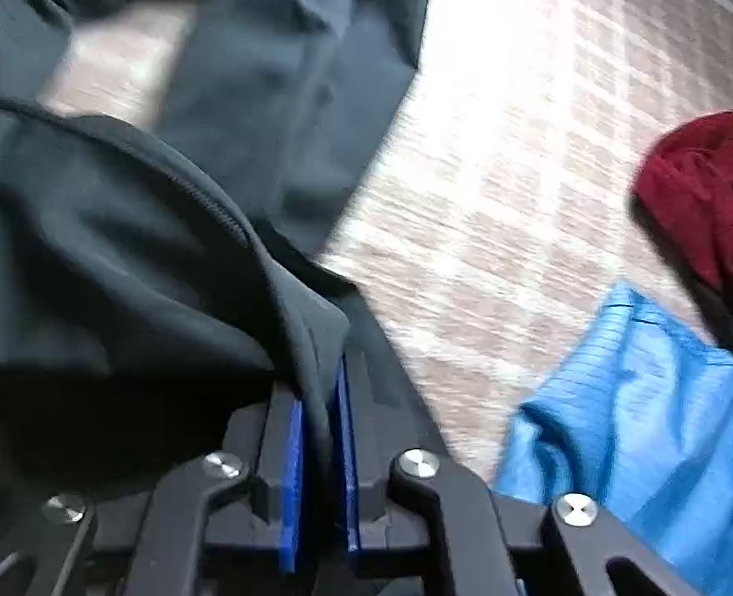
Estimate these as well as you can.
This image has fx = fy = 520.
Q1. Roughly how far is the blue garment seen at (654, 426) from the checked bed cover seen at (529, 73) in the actual scene?
A1. 0.212 m

Q2. distance camera the blue garment seen at (654, 426)
A2. 0.222 m

Q3. From this vantage point, how far off is the spot at (279, 162)?
A3. 0.208 m

Q4. Where along the depth axis is the checked bed cover seen at (529, 73), counting from the camera?
A4. 0.280 m

Q5. what is distance between the spot at (43, 557) and the spot at (279, 162)
A5. 0.180 m

Q6. If you stretched a string from the spot at (180, 223) straight to the spot at (220, 348), how long would it be?
A6. 0.034 m

Q7. Has the spot at (652, 92) got more than 0.2 m of space between it and the camera?
A7. yes

Q8. What's the z-distance of the spot at (43, 557) from the camera?
A8. 0.054 m

